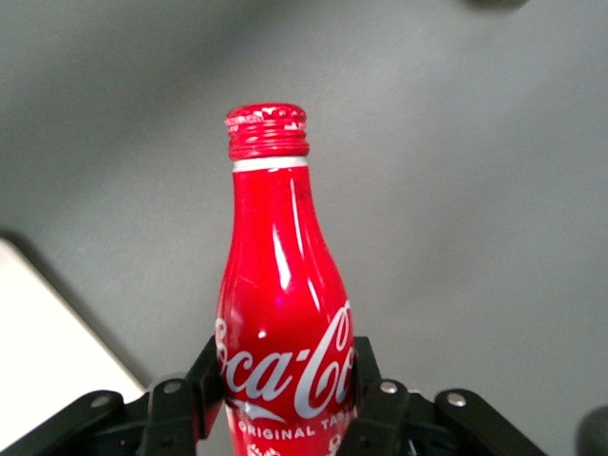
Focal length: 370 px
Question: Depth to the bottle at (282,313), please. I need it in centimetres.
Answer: 11.4 centimetres.

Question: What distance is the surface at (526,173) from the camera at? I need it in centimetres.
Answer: 35.1 centimetres.

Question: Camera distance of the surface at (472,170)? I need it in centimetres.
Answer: 34.8 centimetres.

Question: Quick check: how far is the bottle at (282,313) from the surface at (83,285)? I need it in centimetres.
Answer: 31.2 centimetres.

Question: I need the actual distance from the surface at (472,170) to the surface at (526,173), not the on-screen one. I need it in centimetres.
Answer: 5.4 centimetres.

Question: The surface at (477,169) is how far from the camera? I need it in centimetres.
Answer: 34.8 centimetres.

